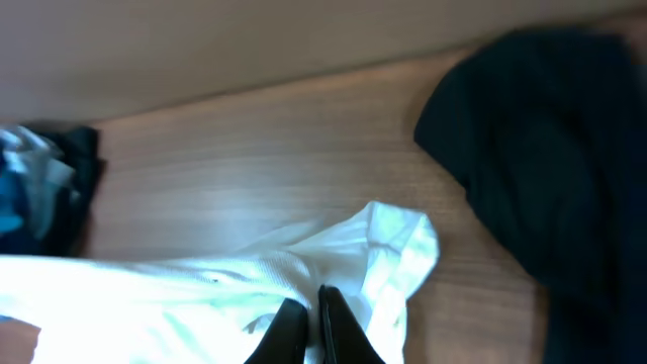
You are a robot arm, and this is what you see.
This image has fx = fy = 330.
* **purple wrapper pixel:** not in frame
